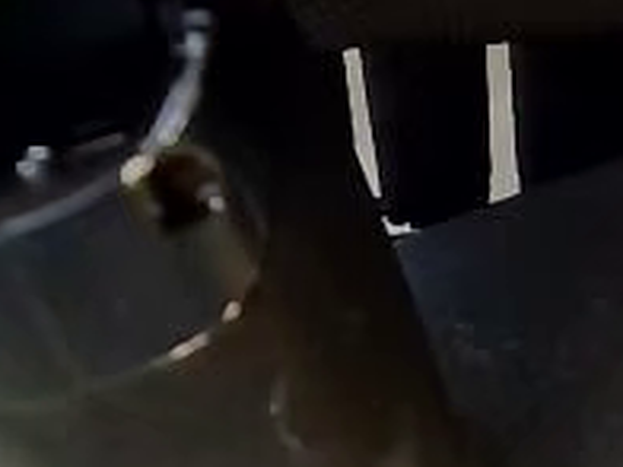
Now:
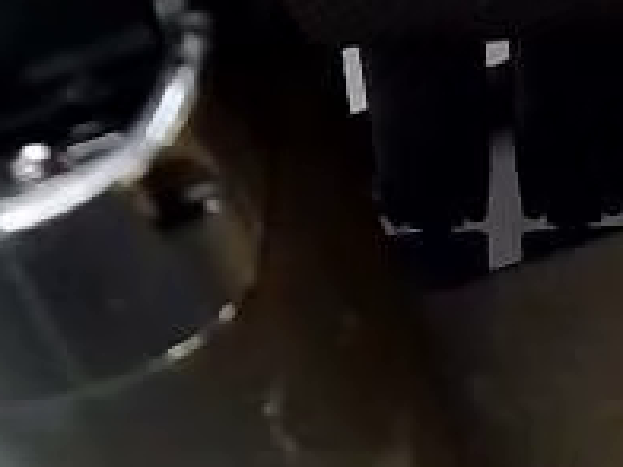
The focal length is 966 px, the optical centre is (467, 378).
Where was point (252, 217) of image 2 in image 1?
on the gripper
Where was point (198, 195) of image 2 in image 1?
on the gripper
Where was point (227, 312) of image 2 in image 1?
on the gripper
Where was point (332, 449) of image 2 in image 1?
on the gripper
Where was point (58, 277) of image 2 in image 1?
on the gripper
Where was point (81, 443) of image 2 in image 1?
on the gripper
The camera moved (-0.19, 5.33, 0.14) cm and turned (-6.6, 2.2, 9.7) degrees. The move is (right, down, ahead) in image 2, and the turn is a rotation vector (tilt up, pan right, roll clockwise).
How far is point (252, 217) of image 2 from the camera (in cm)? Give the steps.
Match in image 1: it moves with the camera, so can't triangulate
Depth by eye ≈ 6.0 cm
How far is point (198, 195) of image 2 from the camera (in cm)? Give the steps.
Match in image 1: it moves with the camera, so can't triangulate
Depth by eye ≈ 5.7 cm
